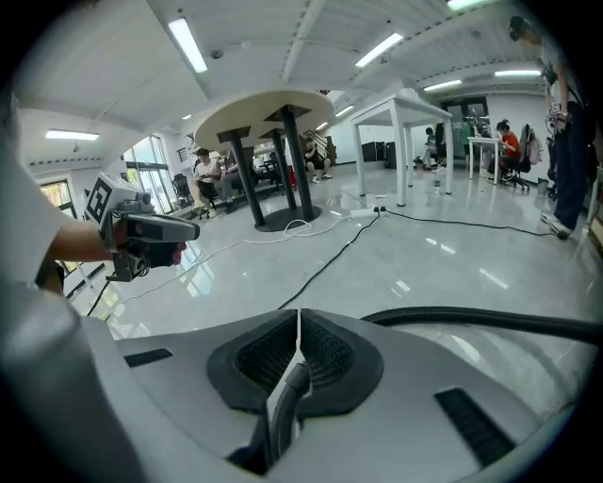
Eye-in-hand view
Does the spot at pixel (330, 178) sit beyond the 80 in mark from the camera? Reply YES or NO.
YES
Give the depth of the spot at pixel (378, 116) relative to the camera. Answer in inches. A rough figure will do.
34
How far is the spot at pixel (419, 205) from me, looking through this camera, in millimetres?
885
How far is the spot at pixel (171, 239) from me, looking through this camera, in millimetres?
158
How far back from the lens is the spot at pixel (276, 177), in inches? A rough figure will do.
100
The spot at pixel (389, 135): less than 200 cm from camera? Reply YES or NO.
NO
